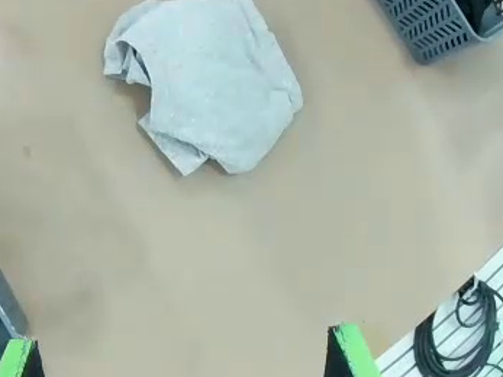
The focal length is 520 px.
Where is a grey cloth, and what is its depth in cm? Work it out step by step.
Position in the image: (226, 94)
Opposite edges: (139, 124), (271, 34)
Size in pixels = sqrt((271 - 139)^2 + (124 - 34)^2) = 160 px
Physical size: about 17.2 cm
Distance from the camera = focal length * physical size / size in pixels = 520 * 17.2 / 160 = 55.9 cm
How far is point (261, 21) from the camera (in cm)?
54.3
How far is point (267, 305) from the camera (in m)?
0.553
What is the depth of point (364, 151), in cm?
59.3
